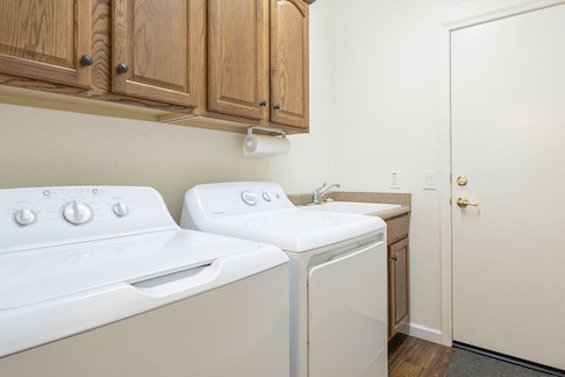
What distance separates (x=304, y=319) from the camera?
1.04 meters

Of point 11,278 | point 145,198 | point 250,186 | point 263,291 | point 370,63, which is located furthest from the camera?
point 370,63

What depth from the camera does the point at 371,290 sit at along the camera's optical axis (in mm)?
1369

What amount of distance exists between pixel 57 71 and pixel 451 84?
2155mm

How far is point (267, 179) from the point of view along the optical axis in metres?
2.13

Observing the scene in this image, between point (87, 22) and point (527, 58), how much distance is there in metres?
2.22

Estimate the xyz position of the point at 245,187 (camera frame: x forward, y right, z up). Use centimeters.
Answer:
(168, -18, 1)

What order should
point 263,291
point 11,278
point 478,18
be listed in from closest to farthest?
1. point 11,278
2. point 263,291
3. point 478,18

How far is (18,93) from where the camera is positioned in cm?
109

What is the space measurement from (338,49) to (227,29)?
151 cm

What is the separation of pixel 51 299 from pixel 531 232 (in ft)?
7.44

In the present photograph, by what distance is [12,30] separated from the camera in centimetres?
87

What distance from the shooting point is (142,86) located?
1149 mm

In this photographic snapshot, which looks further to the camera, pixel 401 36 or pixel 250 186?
pixel 401 36

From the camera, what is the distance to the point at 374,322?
1398mm

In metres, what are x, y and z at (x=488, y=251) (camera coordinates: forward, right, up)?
(2.05, 1.27, -0.39)

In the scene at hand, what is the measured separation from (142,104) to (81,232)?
1.60 feet

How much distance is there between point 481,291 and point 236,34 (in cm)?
206

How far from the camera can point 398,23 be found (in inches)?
92.7

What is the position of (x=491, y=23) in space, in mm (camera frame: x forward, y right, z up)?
(1994, 1288, 1017)

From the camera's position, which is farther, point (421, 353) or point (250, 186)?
point (421, 353)

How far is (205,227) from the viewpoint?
137 cm
